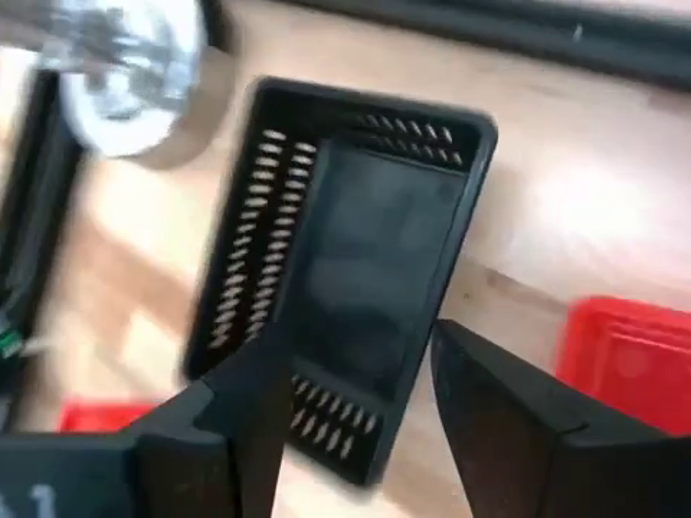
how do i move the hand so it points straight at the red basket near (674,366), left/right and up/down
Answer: Right: 14.4 cm; down: 5.7 cm.
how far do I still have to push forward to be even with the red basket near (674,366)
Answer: 7.5 cm.
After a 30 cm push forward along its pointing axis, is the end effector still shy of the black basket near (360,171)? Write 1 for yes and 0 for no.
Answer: 0
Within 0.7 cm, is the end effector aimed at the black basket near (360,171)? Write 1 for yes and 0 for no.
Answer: 0
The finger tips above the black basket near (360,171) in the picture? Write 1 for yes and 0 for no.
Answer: 0.
